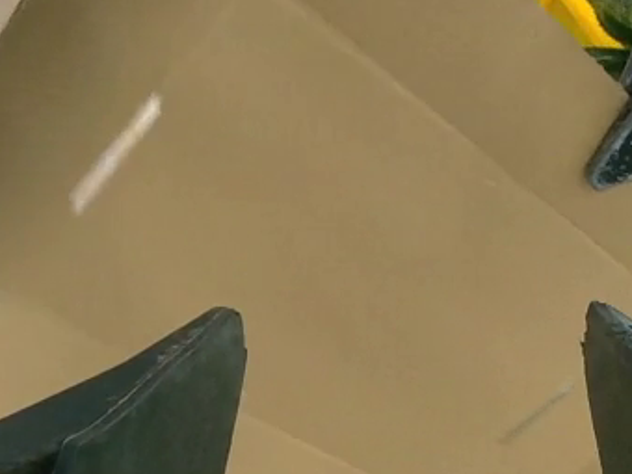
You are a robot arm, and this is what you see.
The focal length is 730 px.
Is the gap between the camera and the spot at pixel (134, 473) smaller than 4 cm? No.
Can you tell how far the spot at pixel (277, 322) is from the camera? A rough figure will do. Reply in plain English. It's roughly 34 cm from the lens.
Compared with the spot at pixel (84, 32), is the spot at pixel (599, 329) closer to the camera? Yes.
